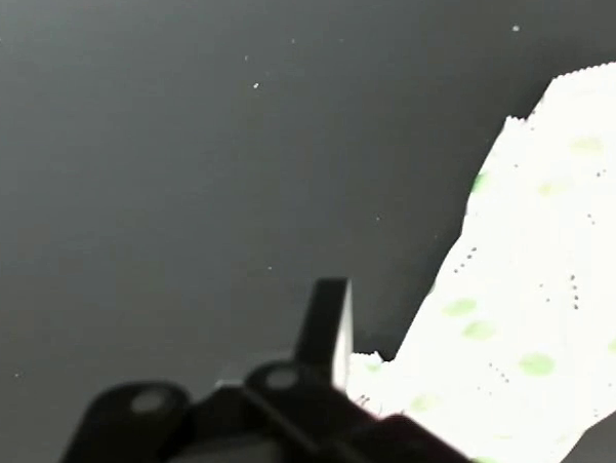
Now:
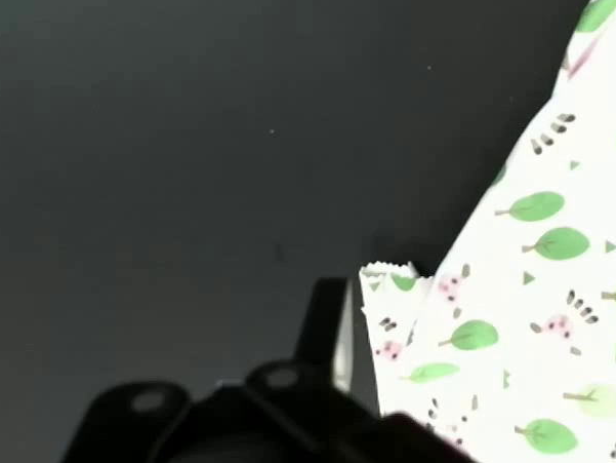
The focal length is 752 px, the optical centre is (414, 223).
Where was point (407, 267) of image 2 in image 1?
[374, 355]
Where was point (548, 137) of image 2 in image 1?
[461, 261]
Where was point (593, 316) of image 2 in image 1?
[506, 379]
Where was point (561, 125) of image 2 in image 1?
[468, 254]
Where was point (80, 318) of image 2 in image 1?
hidden
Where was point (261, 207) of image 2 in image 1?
[264, 322]
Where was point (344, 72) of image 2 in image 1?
[319, 226]
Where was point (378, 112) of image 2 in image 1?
[344, 250]
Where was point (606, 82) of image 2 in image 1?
[496, 225]
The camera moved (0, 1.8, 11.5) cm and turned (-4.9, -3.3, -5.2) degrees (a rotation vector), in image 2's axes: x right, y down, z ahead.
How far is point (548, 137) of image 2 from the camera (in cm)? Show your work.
In image 1: (461, 261)
Lens distortion: small
Without the rotation = (461, 261) rotated by (4.9, 3.3, 5.2) degrees = (504, 203)
Parallax in y = 203 - 137 = 66 px
Pixels from centre = 203 - 223 = -20 px
Depth = (focal length * move down - pixels from centre * move ahead) / parallax = (752 * 1.8 - (-20) * 11.5) / 66 = (1353.6 - (-230)) / 66 = 1583.6 / 66 = 24.0 cm
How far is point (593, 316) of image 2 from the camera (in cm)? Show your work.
In image 1: (506, 379)
Lens distortion: small
Without the rotation = (506, 379) rotated by (4.9, 3.3, 5.2) degrees = (537, 324)
Parallax in x = 537 - 593 = -56 px
Pixels from centre = 537 - 414 = 123 px
Depth = (focal length * move right - pixels from centre * move ahead) / parallax = (752 * 0 - 123 * 11.5) / (-56) = (0 - 1414.5) / (-56) = -1414.5 / (-56) = 25.3 cm
